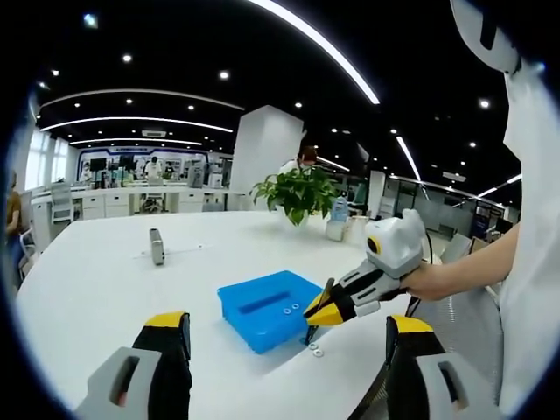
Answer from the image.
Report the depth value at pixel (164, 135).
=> Around 4.11 m
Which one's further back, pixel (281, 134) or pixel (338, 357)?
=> Pixel (281, 134)
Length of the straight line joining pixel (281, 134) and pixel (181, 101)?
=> Around 2.41 m
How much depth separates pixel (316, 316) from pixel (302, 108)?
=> Around 2.84 m
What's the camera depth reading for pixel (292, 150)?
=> Around 3.35 m
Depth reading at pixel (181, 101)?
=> Around 2.75 m
